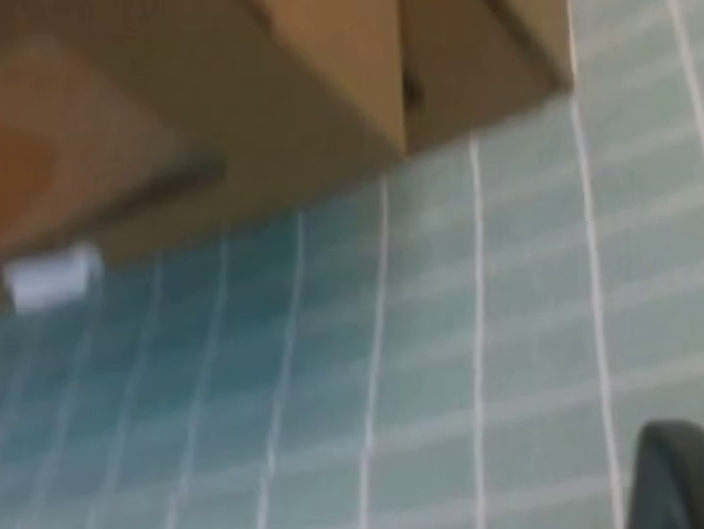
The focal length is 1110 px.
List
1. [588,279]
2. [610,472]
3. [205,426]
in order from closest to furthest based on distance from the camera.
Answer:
[610,472]
[588,279]
[205,426]

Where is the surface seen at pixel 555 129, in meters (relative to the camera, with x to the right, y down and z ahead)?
(0.086, -0.057, 0.481)

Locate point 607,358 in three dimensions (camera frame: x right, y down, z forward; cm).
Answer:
(8.8, 3.3, 39.3)

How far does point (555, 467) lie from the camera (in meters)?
0.377

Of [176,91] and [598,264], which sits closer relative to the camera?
[176,91]

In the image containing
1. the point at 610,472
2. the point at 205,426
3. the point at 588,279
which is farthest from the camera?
the point at 205,426

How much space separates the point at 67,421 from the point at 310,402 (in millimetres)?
157

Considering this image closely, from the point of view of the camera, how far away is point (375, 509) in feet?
1.338

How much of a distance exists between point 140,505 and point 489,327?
17.3 centimetres

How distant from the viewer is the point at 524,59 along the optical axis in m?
0.483

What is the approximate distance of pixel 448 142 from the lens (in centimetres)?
51.6

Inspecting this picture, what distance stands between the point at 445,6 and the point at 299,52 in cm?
19.1

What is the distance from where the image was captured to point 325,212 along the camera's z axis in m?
0.536

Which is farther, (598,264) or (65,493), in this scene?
(65,493)

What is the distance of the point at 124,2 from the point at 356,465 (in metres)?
0.218

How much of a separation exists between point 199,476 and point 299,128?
211 mm

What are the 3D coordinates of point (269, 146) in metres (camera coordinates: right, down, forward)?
(-0.024, -0.034, 0.322)

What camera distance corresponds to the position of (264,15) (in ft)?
0.907

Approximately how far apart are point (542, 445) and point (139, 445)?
8.09 inches

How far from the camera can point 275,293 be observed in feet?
1.705

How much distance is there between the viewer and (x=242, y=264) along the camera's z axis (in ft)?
1.801

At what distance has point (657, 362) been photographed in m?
0.381

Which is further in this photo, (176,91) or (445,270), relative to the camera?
(445,270)
